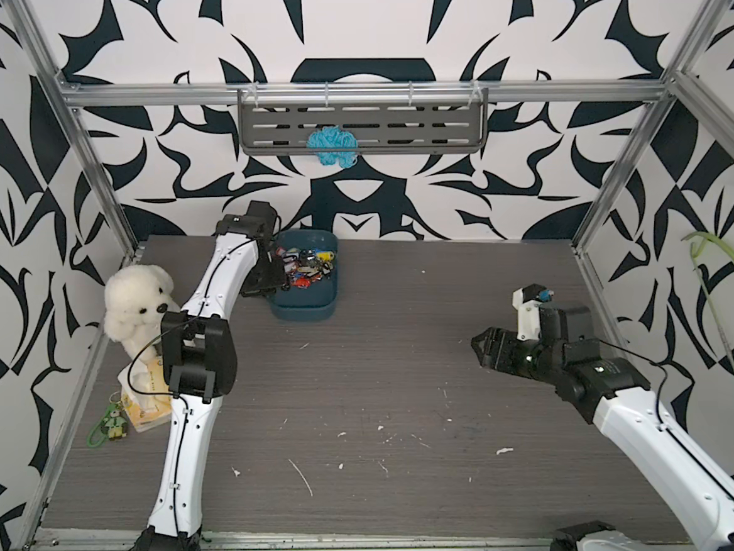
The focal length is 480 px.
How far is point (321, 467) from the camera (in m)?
0.87
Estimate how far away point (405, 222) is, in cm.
122.5
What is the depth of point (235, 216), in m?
0.81
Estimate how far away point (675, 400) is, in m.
0.94
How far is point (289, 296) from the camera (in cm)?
111.8
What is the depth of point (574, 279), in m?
1.19
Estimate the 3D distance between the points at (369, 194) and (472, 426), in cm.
58.2
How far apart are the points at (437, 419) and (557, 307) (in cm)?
38.7
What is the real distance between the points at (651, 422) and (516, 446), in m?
0.41
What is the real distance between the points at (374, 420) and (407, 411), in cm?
7.0
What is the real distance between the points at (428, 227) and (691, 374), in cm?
64.0
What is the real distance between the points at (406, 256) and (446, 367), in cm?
35.1
